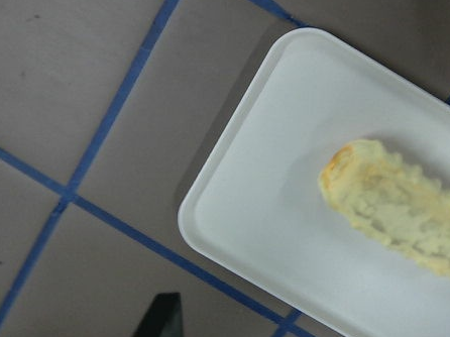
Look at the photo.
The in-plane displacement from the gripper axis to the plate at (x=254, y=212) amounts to 4 centimeters to the left and 4 centimeters down.
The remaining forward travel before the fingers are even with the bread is 20 centimeters.
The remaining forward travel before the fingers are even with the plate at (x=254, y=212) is 25 centimeters.
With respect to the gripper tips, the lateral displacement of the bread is 7 centimeters to the right.
